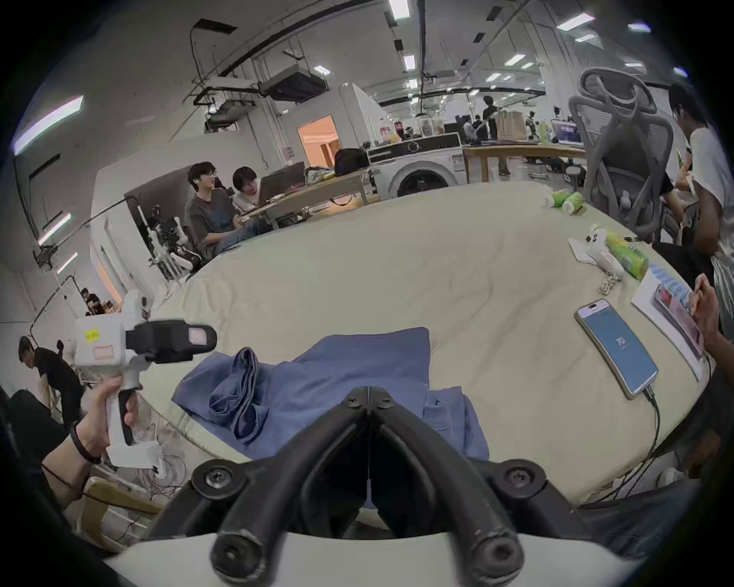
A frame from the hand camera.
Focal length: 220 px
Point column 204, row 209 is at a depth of 128 centimetres.
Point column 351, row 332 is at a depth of 32 centimetres.
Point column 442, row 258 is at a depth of 42 centimetres.
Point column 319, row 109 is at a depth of 447 centimetres.
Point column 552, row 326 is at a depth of 21 centimetres.
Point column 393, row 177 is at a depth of 124 centimetres.
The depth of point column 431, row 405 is 17 centimetres.
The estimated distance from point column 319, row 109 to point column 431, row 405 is 684 centimetres.
